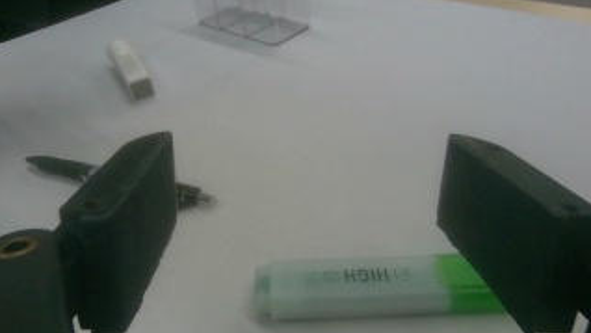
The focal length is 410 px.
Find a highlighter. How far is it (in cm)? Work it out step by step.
Position in the image: (361, 287)
Edges: (377, 258), (379, 316)
Size in the image = √((379 − 377)² + (316 − 258)²) = 58 px
Real size ≈ 2.3 cm
Distance from the camera = focal length × real size ÷ size in the image = 410 × 2.3 ÷ 58 = 16.3 cm
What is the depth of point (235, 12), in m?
0.421
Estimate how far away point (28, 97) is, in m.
0.370
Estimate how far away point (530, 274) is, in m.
0.067
